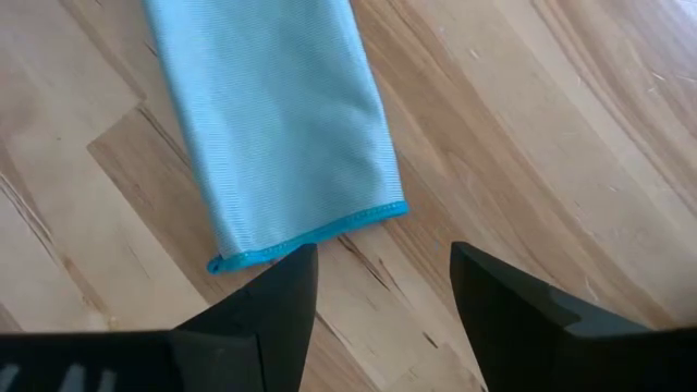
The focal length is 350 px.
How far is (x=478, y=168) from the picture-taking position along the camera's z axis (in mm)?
190

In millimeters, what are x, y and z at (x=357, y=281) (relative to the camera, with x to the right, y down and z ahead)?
(2, 45, 191)

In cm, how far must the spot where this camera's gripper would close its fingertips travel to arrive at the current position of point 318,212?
8.6

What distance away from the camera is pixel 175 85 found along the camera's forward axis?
18.7cm

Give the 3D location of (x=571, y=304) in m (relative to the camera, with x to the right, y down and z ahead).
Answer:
(0.041, 0.020, 0.066)

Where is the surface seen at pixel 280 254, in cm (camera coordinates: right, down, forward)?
(-3.9, 3.0, 18.8)

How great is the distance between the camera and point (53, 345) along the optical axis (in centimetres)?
3.5

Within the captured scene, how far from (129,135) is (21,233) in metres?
0.080

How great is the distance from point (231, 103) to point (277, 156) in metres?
0.038

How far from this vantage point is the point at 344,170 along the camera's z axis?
187 millimetres

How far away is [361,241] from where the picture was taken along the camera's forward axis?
0.626ft

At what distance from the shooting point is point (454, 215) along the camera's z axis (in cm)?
19.0

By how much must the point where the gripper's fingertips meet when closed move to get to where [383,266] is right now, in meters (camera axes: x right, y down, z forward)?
(0.006, 0.018, 0.081)

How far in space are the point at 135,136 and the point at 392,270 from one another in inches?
6.23

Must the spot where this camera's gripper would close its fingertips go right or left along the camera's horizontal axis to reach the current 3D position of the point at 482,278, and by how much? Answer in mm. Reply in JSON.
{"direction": "right", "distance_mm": 20}

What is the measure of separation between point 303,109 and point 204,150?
0.057 m

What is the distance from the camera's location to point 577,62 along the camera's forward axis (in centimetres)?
19.0

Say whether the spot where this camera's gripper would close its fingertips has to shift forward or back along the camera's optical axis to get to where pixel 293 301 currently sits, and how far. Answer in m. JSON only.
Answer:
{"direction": "back", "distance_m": 0.033}

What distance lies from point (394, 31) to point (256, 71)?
78mm

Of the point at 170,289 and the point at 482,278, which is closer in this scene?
the point at 482,278

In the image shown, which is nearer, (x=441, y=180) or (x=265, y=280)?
(x=265, y=280)

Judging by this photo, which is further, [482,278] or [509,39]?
[509,39]

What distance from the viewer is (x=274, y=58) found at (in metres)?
0.191

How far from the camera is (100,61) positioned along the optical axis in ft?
0.632

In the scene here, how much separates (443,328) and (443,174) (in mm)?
83
